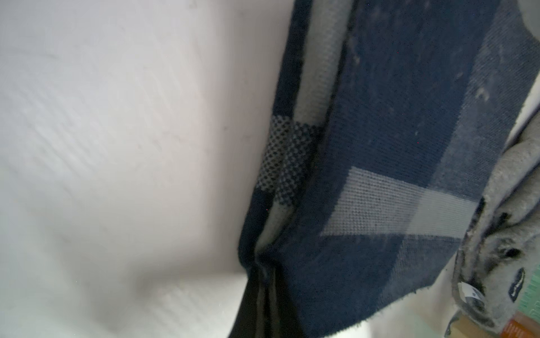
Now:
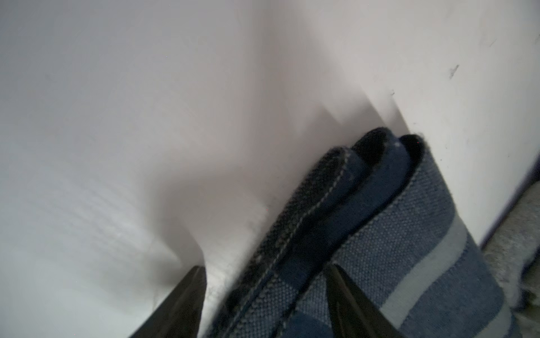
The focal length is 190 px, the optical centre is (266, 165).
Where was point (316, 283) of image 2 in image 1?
moved
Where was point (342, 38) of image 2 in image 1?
out of view
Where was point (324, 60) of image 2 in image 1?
out of view
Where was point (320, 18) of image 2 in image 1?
out of view
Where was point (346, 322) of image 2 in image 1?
on the gripper
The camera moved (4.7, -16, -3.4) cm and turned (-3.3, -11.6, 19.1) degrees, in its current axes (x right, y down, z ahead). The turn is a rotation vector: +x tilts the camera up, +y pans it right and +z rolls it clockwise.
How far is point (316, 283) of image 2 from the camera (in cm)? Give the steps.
Match in image 1: it moved, so can't triangulate
Estimated depth ≈ 9.2 cm
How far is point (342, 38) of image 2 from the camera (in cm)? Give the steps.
Match in image 1: out of view, so can't triangulate
Estimated depth ≈ 9.8 cm
